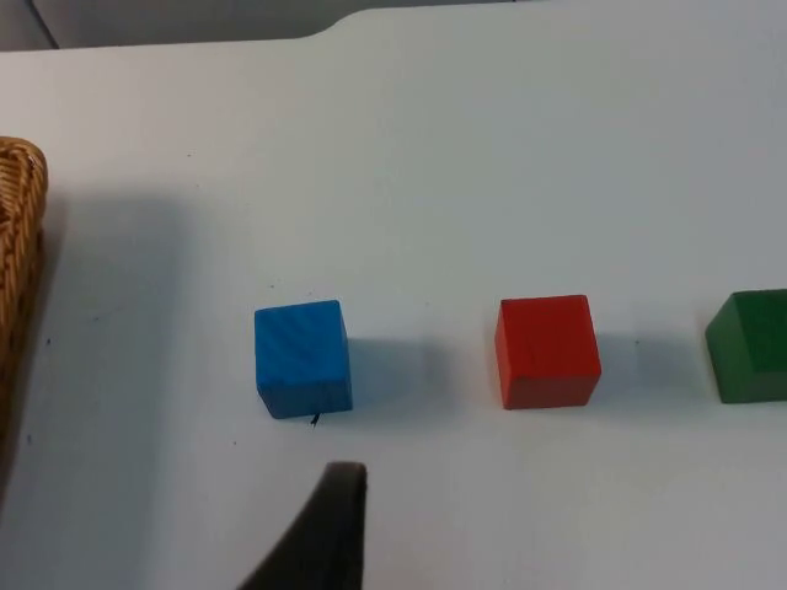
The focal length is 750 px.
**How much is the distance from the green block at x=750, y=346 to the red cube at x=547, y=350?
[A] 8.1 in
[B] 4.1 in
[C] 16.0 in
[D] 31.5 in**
[B] 4.1 in

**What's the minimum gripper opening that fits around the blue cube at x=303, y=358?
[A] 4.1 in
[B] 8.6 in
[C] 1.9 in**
[C] 1.9 in

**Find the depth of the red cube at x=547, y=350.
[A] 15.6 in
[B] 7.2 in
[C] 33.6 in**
[A] 15.6 in

